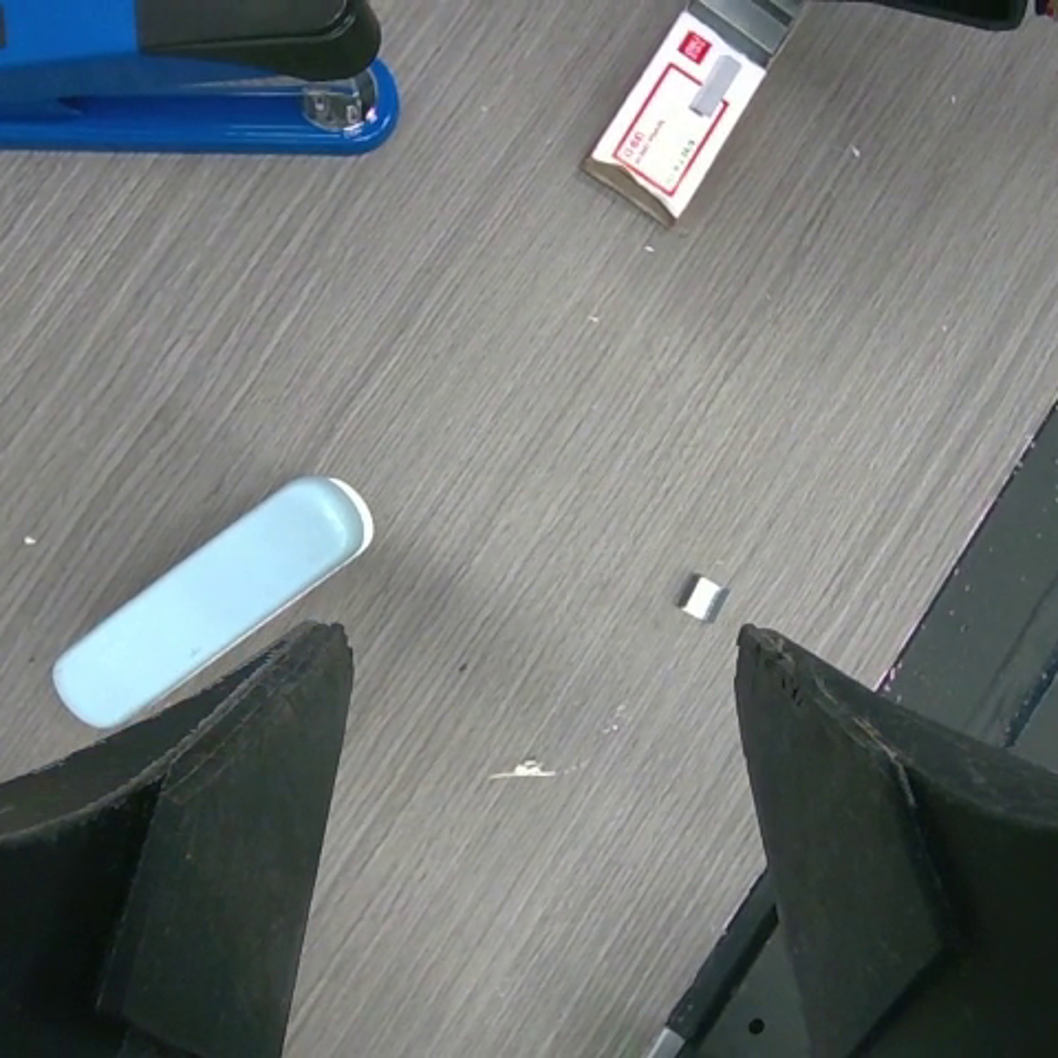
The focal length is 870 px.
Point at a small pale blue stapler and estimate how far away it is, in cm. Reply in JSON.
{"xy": [214, 598], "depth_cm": 25.1}
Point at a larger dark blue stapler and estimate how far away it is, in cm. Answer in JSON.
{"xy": [135, 80], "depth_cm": 25.9}
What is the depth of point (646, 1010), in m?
0.322
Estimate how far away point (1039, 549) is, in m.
0.351
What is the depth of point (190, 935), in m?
0.083
